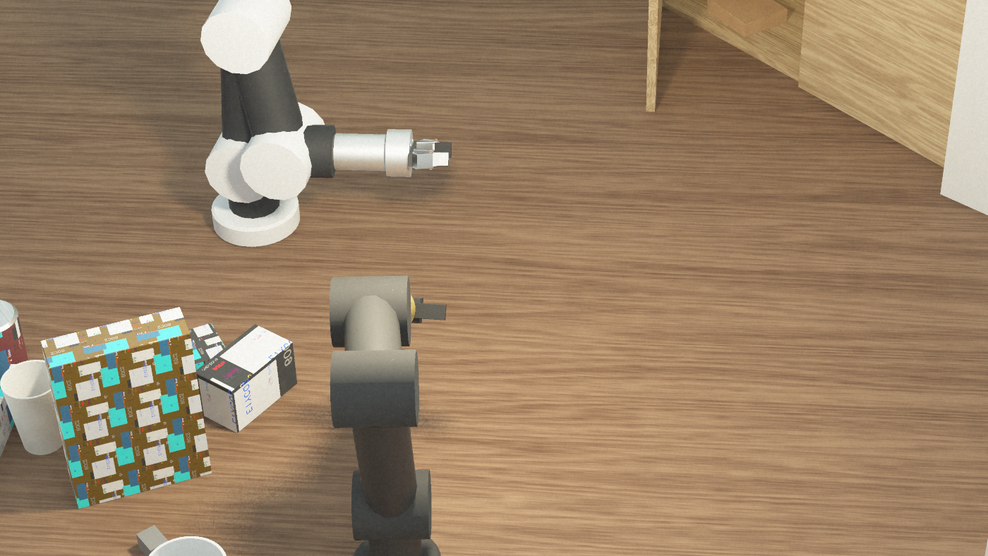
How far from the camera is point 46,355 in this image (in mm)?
2396

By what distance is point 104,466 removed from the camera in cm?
249.4

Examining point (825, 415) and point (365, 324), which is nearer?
point (365, 324)

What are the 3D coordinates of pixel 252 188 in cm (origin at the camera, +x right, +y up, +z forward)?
(-33.9, 12.6, 282.9)

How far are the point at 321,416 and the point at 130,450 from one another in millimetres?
272

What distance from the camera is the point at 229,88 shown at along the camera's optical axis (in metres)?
2.803

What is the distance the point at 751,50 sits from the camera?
10.851ft

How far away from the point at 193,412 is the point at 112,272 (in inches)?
18.68

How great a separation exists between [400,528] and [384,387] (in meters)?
0.284

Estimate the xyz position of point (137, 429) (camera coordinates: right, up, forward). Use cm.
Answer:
(-43.9, -18.6, 247.8)

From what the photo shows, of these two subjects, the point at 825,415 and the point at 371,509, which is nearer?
the point at 371,509

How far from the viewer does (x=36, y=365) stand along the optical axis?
8.482ft

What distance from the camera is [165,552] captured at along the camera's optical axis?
2.022 meters

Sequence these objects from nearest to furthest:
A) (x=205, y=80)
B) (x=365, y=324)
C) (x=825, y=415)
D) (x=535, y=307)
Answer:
(x=365, y=324), (x=825, y=415), (x=535, y=307), (x=205, y=80)

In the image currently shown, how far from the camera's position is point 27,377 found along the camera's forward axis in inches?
102.04

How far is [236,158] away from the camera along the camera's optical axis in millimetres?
2850

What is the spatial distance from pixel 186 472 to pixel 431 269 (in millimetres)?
520
